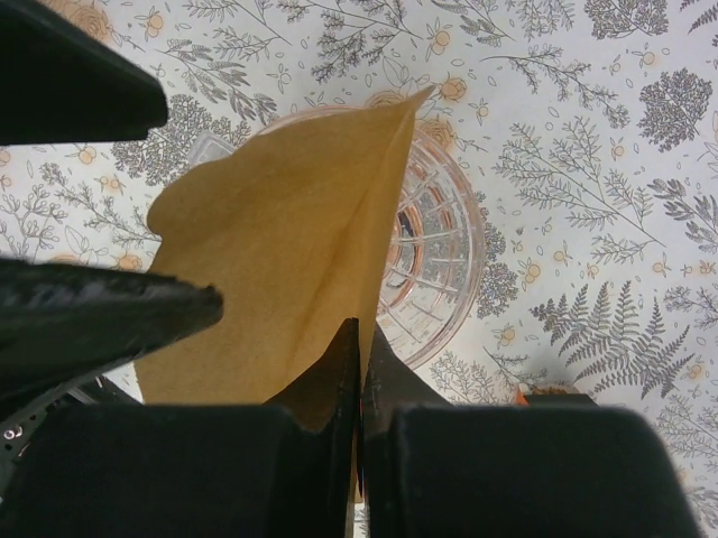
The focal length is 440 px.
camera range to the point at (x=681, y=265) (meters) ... 0.38
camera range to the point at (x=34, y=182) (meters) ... 0.36
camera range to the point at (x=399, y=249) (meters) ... 0.37
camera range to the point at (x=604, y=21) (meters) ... 0.34
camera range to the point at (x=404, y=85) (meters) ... 0.35
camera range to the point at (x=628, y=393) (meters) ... 0.40
